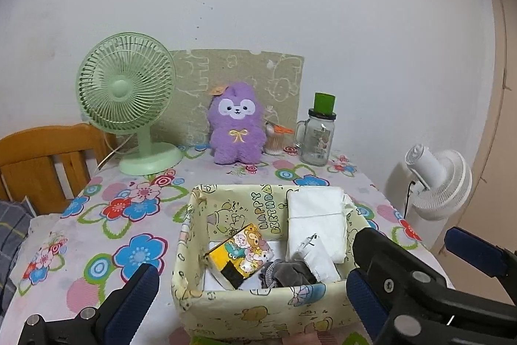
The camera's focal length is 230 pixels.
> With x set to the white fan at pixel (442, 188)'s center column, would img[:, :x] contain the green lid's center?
yes
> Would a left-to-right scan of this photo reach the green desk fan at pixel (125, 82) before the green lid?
yes
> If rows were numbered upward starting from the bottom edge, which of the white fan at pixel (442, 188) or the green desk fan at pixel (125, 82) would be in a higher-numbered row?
the green desk fan
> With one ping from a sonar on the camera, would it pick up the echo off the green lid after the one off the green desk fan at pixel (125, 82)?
yes
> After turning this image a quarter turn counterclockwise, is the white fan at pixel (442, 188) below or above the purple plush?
above
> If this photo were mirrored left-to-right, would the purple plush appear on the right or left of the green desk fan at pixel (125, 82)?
left
